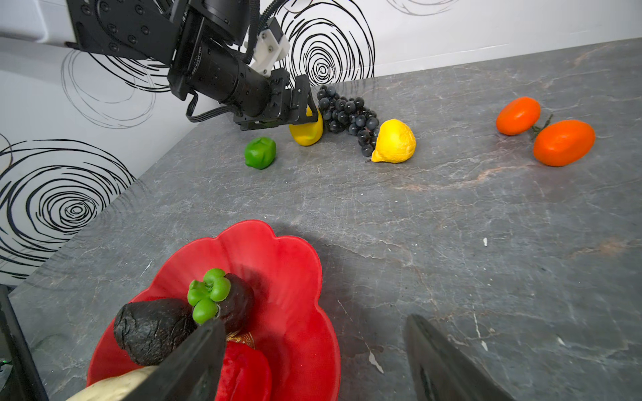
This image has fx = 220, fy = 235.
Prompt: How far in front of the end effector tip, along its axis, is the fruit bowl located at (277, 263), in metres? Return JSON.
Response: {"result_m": 0.133}

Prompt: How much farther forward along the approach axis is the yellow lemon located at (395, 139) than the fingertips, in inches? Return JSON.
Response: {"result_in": 9.2}

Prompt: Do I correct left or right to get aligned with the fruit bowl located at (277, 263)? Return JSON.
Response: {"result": "left"}

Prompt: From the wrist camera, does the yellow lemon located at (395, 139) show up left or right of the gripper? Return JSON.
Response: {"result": "right"}

